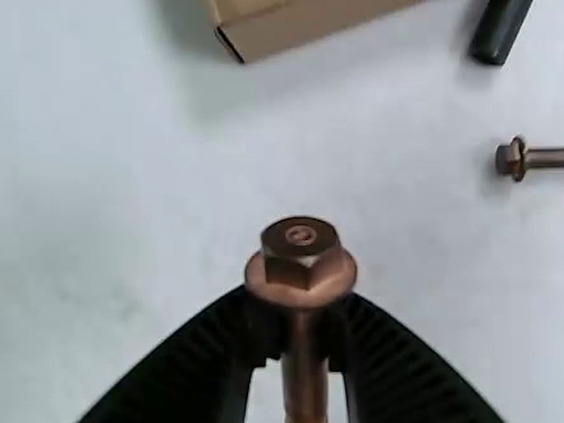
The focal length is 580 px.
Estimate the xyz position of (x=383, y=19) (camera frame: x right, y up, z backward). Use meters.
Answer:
(0.047, 0.089, -0.264)

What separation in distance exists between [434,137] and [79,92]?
0.558ft

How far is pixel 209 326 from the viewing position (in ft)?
0.377

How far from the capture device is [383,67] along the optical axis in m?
0.265

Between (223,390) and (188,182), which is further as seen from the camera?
(188,182)

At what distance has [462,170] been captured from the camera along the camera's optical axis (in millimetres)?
259

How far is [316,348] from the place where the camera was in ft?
0.400

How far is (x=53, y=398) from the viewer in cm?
28.7

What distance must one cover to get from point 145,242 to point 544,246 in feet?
0.608

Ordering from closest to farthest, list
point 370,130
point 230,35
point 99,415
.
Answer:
point 99,415, point 230,35, point 370,130

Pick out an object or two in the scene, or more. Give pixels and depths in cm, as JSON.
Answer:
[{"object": "bolt", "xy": [302, 265], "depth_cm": 11.4}]

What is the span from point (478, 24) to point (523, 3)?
2.0cm

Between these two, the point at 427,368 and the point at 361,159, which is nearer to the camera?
the point at 427,368

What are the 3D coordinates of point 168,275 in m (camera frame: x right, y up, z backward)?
(-0.054, -0.030, -0.279)

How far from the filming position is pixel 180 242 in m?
0.279

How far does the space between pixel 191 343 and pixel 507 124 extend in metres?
0.200

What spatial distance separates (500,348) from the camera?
25.5 cm

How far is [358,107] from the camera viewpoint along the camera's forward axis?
267 mm
